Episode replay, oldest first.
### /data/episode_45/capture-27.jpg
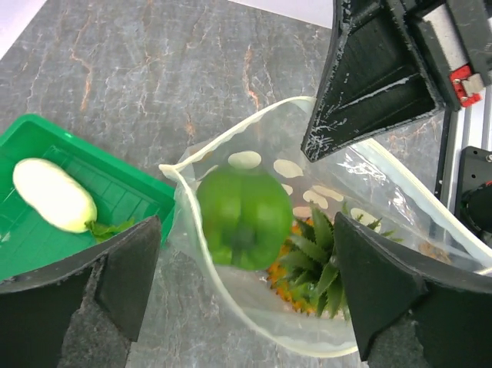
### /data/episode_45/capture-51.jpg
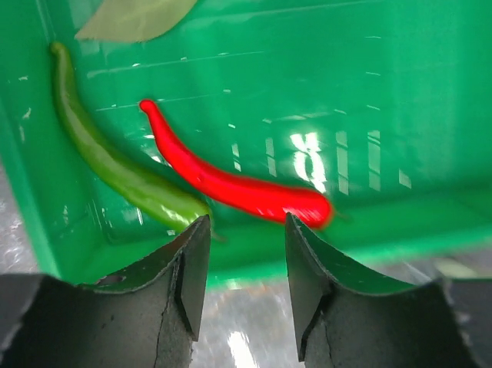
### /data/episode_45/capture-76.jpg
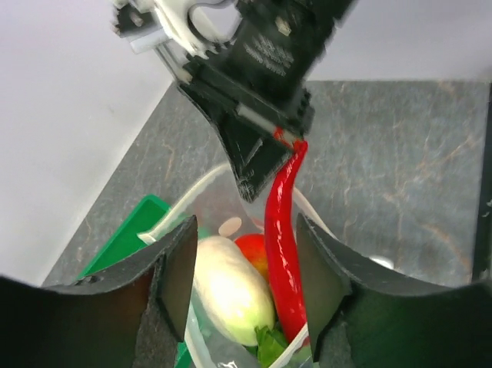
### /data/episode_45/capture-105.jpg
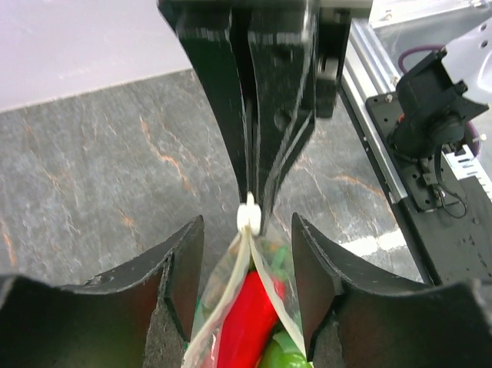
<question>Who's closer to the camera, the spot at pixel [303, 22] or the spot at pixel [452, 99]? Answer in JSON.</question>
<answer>{"value": "spot at pixel [303, 22]"}</answer>
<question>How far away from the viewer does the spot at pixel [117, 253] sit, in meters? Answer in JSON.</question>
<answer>{"value_m": 0.419}</answer>
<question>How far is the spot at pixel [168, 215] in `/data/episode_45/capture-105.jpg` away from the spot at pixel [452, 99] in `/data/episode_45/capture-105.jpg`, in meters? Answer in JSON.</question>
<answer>{"value_m": 0.375}</answer>
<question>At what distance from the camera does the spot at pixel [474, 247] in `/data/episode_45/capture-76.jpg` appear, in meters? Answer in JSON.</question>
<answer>{"value_m": 0.377}</answer>
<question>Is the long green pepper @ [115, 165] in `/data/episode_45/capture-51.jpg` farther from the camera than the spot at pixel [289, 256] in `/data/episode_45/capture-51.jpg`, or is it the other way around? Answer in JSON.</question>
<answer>{"value": "long green pepper @ [115, 165] in `/data/episode_45/capture-51.jpg`"}</answer>
